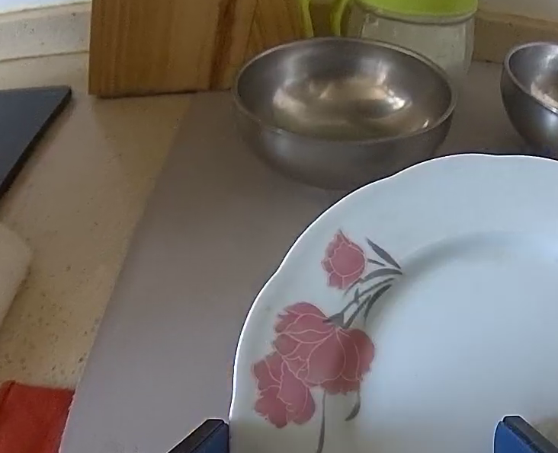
| lens-to-spot at pixel (130,427) distance | 20 cm. |
| estimated depth of the spot at pixel (40,19) | 43 cm. |
| est. distance the spot at pixel (40,19) to the spot at pixel (525,221) | 43 cm. |
| depth of the spot at pixel (431,185) | 15 cm. |
| est. distance the spot at pixel (540,240) to the spot at pixel (431,185) | 3 cm. |
| the spot at pixel (525,221) depth | 15 cm. |
